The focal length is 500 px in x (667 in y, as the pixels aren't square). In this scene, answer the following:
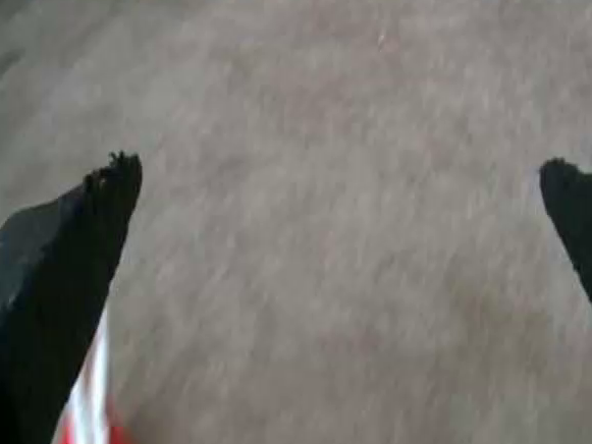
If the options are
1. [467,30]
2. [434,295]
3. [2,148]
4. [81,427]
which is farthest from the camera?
[2,148]

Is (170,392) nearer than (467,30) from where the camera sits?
Yes

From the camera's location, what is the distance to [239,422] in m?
0.317

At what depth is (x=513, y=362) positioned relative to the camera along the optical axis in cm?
28.7

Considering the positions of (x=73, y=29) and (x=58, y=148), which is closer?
(x=58, y=148)

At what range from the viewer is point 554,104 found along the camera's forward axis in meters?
0.377

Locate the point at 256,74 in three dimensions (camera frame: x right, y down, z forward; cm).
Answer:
(-4.2, -11.6, 51.5)

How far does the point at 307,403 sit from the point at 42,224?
0.780 feet

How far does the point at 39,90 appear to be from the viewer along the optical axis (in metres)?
0.632

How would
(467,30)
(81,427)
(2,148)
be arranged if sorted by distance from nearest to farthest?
(81,427), (467,30), (2,148)

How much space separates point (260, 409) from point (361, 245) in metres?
0.111

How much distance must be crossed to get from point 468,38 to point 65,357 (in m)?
0.435

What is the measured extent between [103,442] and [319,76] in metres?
0.320

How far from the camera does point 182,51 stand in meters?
0.583

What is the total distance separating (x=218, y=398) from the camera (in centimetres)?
33.0

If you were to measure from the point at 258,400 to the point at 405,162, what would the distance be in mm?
178

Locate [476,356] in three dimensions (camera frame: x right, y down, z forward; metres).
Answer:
(0.106, 0.059, 0.295)

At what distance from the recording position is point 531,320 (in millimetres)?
296

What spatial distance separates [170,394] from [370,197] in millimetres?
179

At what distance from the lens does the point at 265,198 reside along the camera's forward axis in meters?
0.415

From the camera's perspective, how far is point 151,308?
0.387 meters

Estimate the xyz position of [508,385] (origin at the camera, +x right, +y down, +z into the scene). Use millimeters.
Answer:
(120, 69, 281)

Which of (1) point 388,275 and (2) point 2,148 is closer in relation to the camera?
(1) point 388,275
